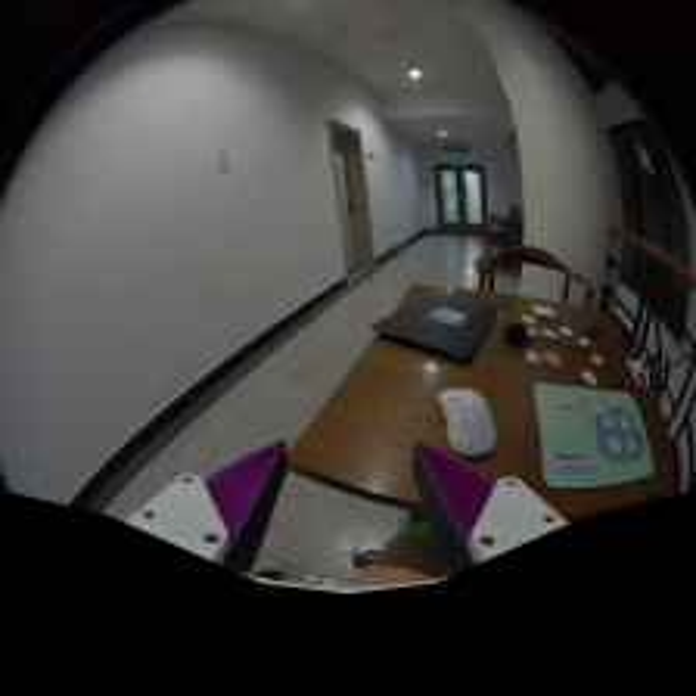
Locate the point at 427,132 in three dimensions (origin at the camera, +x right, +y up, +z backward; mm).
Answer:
(1770, 4837, -4450)

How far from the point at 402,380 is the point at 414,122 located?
19.264 feet

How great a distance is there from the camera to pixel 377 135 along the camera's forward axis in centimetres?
351.7

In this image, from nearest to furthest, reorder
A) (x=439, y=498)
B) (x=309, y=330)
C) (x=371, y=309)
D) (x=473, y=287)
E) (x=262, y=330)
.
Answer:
1. (x=439, y=498)
2. (x=262, y=330)
3. (x=309, y=330)
4. (x=371, y=309)
5. (x=473, y=287)

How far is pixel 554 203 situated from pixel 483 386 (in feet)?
5.35

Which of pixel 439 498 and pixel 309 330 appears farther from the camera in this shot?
pixel 309 330

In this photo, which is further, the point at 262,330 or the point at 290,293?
the point at 290,293

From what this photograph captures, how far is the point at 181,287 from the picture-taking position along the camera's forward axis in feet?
4.71

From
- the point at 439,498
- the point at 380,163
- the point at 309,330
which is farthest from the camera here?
the point at 380,163

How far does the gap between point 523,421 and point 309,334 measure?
7.072 feet

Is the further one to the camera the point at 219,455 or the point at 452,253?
the point at 452,253

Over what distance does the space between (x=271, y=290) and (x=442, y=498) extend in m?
2.31

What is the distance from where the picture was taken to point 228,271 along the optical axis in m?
1.76

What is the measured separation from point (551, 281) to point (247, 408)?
89.05 inches

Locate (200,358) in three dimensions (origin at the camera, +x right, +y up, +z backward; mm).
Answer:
(-1011, -80, -1663)

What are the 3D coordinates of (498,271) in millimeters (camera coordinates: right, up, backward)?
(2452, 1229, -3839)

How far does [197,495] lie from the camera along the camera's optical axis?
7.9 centimetres

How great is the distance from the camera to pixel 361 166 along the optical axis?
3269mm

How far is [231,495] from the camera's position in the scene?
8.7 centimetres

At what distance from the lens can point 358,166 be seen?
3280 mm

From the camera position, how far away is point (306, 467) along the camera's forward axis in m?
0.32

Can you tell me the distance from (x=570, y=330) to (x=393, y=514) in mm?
912

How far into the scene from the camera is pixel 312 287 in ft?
9.06
